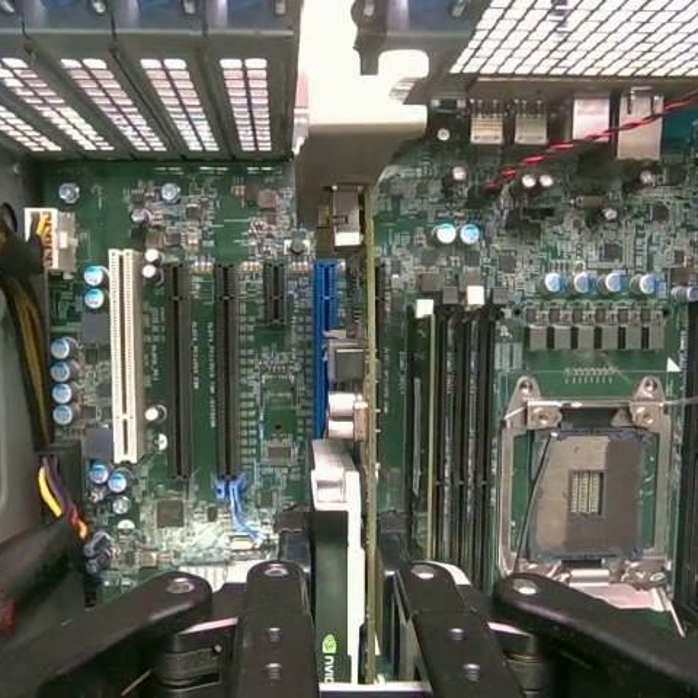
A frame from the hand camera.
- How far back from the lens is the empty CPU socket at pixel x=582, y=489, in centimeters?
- ~25.2 cm
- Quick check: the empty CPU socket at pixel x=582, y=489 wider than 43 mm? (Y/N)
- Y
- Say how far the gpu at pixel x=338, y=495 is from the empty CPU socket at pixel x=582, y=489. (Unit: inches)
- ~6.5 in
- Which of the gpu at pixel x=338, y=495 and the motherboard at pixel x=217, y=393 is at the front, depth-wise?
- the gpu
